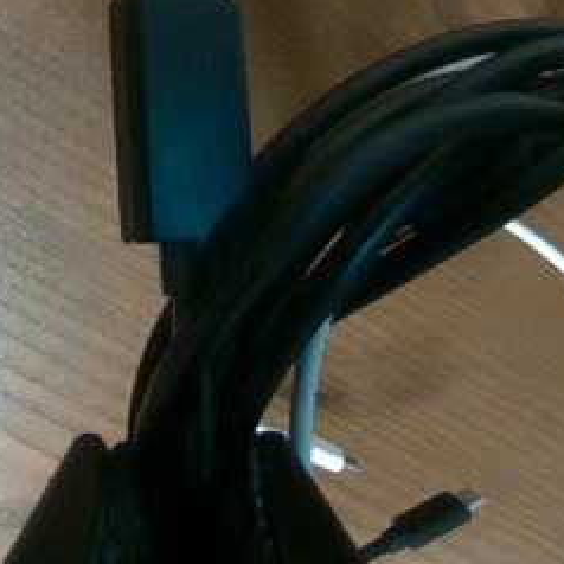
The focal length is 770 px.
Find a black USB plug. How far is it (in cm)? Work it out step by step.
Position in the image: (174, 15)
Edge pixels: (115, 92), (245, 84)
Size in pixels = sqrt((245 - 115)**2 + (92 - 84)**2) = 130 px
Actual size ~ 1.7 cm
Distance from the camera = focal length * actual size / size in pixels = 770 * 1.7 / 130 = 10.1 cm
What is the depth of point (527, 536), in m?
0.304
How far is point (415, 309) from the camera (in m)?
0.257
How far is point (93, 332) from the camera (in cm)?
22.8
